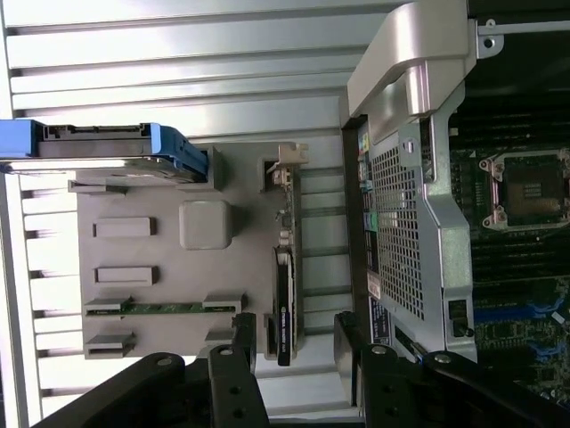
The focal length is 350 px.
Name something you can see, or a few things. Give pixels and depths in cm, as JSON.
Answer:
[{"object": "gpu", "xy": [285, 298], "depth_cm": 26.9}]

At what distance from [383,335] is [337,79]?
25.4 cm

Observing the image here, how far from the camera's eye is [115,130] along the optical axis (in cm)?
19.1

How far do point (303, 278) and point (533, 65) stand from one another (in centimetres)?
25.5

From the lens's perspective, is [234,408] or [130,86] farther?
[130,86]

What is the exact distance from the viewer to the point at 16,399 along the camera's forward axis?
352 mm

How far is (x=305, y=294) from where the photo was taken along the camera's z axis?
0.35 m

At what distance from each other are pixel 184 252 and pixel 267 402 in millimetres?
173

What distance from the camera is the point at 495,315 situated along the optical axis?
0.34 meters

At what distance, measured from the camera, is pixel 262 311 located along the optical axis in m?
0.35

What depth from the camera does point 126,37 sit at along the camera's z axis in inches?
13.65

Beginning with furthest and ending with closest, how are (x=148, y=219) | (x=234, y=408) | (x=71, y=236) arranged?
(x=71, y=236), (x=148, y=219), (x=234, y=408)

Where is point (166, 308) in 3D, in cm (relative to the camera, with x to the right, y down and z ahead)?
(-10.9, 8.4, 32.5)

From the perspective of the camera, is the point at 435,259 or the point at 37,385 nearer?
the point at 435,259

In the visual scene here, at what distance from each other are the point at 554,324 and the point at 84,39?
0.54m

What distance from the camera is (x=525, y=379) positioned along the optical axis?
338 mm

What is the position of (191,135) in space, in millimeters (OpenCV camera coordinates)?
(-92, -82, 349)

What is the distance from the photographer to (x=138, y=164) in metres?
0.20
